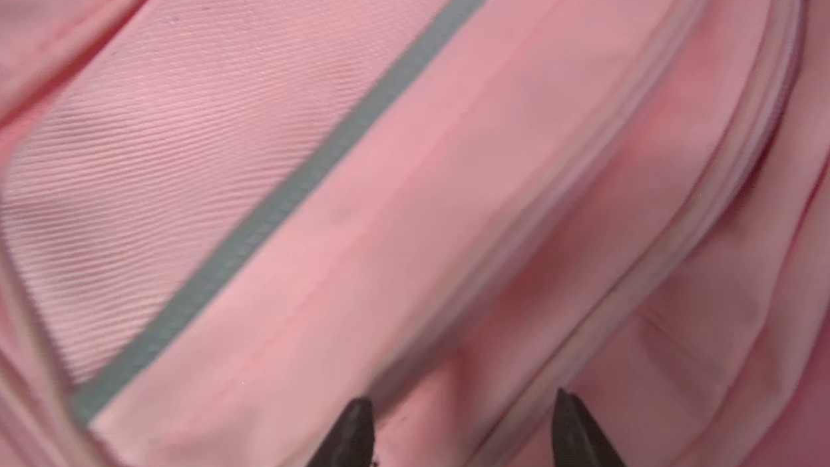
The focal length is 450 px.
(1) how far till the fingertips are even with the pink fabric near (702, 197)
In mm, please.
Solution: Roughly 28 mm.
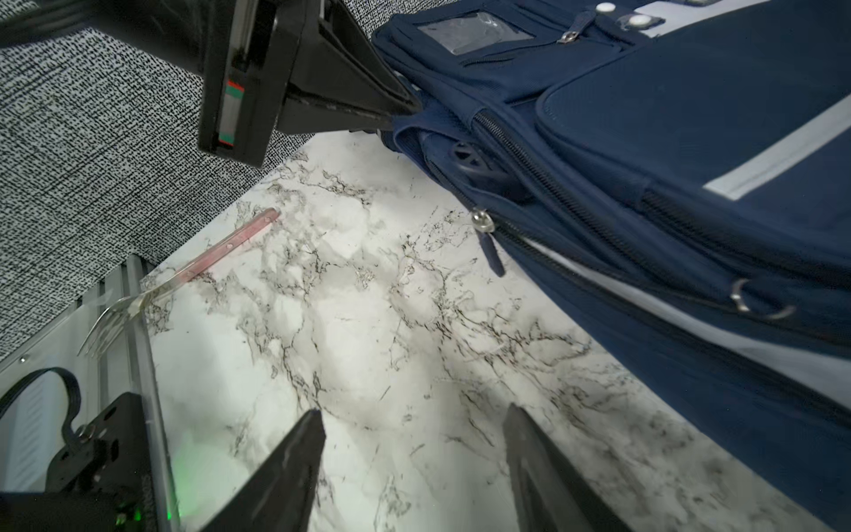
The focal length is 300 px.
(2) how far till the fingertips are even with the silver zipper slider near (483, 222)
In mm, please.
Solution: Roughly 73 mm.
